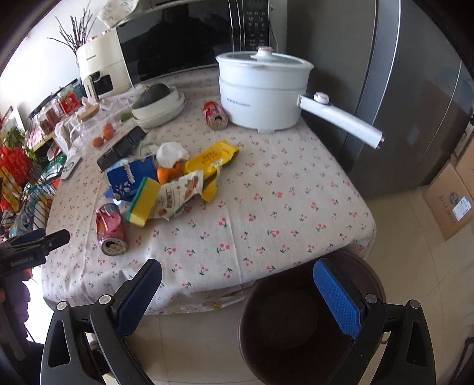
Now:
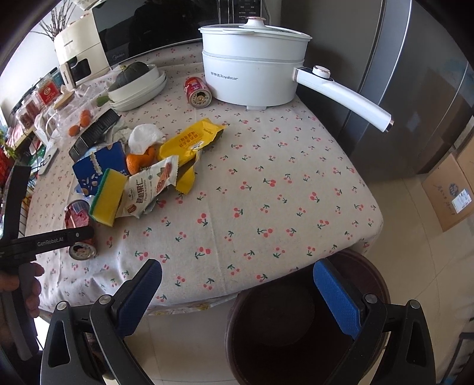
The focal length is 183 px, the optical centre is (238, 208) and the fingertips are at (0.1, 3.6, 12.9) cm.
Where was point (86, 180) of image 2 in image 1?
[119, 186]
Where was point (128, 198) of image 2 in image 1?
[158, 204]
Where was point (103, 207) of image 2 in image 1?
[141, 209]
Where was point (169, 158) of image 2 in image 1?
[195, 172]
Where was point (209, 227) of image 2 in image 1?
[229, 228]
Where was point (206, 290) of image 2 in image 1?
[225, 278]
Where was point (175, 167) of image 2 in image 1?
[201, 180]
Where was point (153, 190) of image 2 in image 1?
[181, 198]
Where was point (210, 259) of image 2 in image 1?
[229, 253]
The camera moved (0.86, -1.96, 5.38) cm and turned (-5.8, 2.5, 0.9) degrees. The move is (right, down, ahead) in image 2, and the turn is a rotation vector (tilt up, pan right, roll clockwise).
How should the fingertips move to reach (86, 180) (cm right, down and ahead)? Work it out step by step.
Same point in image 1: (119, 186)
Lens distortion: too large to triangulate
Depth ≈ 20.7 cm
Right of the camera ≈ -23.3 cm
Down from the camera ≈ -4.3 cm
Offset = (right, down, depth) − fingertips = (-23.3, -4.3, 20.7) − (0.1, 3.6, 12.9) = (-23.4, -7.9, 7.8) cm
Between the fingers? no
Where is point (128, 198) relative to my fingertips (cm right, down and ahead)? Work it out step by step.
Same point in image 1: (158, 204)
Lens distortion: too large to triangulate
Depth ≈ 22.0 cm
Right of the camera ≈ -15.2 cm
Down from the camera ≈ -1.3 cm
Offset = (right, down, depth) − fingertips = (-15.2, -1.3, 22.0) − (0.1, 3.6, 12.9) = (-15.3, -4.9, 9.1) cm
Between the fingers? no
